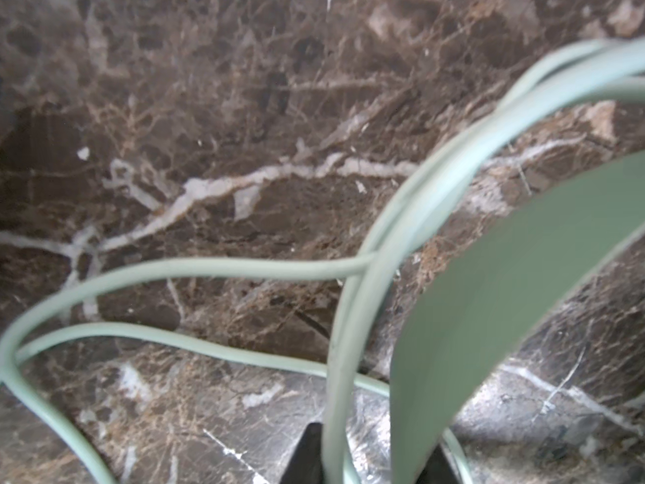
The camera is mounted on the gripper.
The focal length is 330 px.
point <429, 41> distance to camera = 12 centimetres.
est. distance point <609, 107> to point <236, 293> = 16 centimetres.
point <6, 17> z distance from camera = 12 centimetres.
point <621, 442> depth (from camera) = 12 centimetres.
